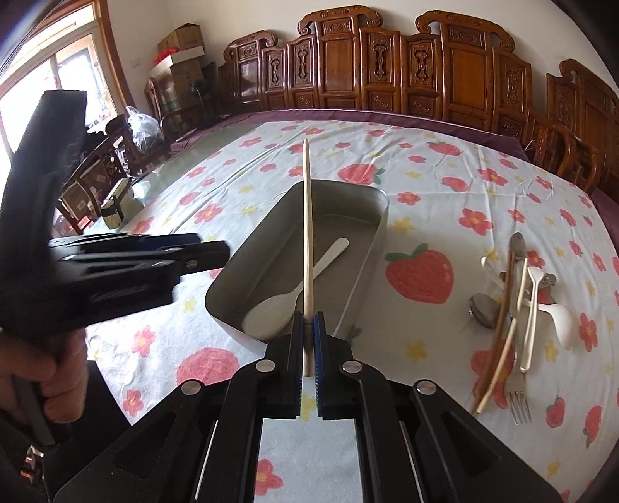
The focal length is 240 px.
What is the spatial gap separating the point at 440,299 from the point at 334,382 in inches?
7.44

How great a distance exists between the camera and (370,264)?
8.57 inches

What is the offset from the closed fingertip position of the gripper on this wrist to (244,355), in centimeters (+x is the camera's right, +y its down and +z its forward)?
(-6.3, 5.4, 8.2)

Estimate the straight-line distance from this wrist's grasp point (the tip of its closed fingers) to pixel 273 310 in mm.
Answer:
101

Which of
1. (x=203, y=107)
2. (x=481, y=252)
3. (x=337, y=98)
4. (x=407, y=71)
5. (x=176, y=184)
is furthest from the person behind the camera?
(x=203, y=107)

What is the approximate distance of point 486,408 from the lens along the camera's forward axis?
0.435 ft

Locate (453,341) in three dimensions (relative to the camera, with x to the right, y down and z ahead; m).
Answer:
(0.135, 0.075, 0.183)

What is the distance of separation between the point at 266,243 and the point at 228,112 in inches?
73.14

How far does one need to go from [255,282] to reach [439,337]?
0.660 feet

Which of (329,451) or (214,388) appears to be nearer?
(214,388)

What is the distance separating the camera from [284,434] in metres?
0.157

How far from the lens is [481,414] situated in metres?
0.130

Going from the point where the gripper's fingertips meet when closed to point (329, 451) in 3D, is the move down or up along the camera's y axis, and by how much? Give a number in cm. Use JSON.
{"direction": "down", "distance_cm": 11.3}

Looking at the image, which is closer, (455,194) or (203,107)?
(455,194)

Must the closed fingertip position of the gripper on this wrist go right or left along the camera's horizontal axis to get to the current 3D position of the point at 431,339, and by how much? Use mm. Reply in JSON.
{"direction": "right", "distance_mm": 112}

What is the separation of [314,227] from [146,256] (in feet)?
0.770

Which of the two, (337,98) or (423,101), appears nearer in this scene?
(423,101)

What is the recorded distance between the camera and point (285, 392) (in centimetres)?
7.1

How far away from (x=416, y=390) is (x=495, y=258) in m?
0.264

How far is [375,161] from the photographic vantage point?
1.373 feet

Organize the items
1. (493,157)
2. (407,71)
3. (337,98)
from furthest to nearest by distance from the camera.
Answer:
(337,98), (407,71), (493,157)

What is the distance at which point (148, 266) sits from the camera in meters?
0.083

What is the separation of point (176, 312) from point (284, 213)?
18.1 cm

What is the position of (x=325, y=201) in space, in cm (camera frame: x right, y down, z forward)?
(2.3, -7.9, 31.0)

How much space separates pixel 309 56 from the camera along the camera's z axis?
1.031 m

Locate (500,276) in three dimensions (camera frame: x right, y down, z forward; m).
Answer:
(0.225, 0.017, 0.211)

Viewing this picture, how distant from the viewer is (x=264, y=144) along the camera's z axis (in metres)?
0.572
